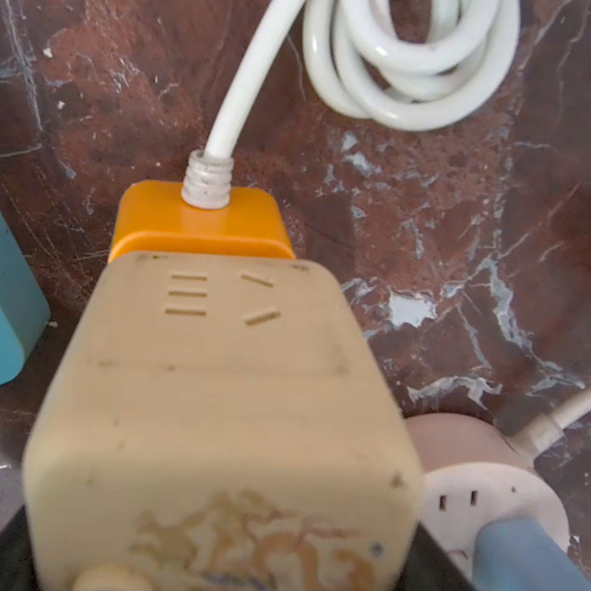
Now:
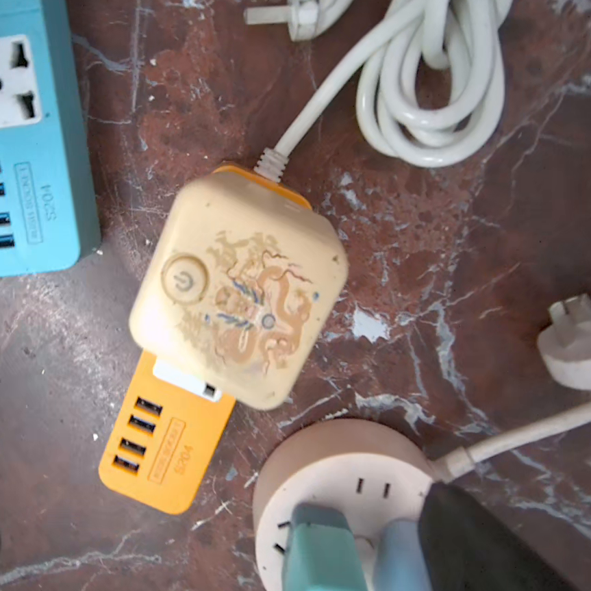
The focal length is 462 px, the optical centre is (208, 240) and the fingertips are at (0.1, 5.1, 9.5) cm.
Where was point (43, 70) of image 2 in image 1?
out of view
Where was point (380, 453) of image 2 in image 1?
[458, 462]
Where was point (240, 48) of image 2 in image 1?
out of view
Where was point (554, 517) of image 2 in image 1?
out of view
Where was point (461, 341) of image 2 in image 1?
[521, 294]
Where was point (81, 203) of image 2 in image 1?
[5, 286]
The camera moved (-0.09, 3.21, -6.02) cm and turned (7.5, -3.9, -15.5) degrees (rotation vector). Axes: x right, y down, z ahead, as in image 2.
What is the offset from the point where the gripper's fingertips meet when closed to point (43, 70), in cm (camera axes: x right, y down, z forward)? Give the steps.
Match in image 1: out of view, so can't triangulate
Depth ≈ 19.5 cm
Right of the camera ≈ -7.0 cm
Down from the camera ≈ -6.7 cm
Offset = (right, down, depth) - fingertips = (-7.0, -6.7, 19.5) - (0.1, 5.1, 9.5) = (-7.1, -11.8, 10.0) cm
If I closed now, would that point be between the fingertips? no
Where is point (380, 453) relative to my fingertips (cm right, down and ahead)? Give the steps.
Match in image 1: (458, 462)
Lens distortion: small
With the camera's turn undone = (458, 462) rotated by (-7.5, 3.9, 15.5) degrees = (437, 625)
Shift in y = 625 - 453 = 172 px
Pixels from centre = 625 - 240 = 385 px
Depth = (focal length · move down - pixels from centre · move ahead) / shift = (462 · 3.21 - 385 · (-6.02)) / 172 = (1483.02 - (-2317.7)) / 172 = 3800.72 / 172 = 22.1 cm
Right of the camera ≈ 8.2 cm
Down from the camera ≈ 9.5 cm
Offset = (right, down, depth) - fingertips = (8.2, 9.5, 22.1) - (0.1, 5.1, 9.5) = (8.1, 4.4, 12.6) cm
If I closed now, would that point be between the fingertips? no
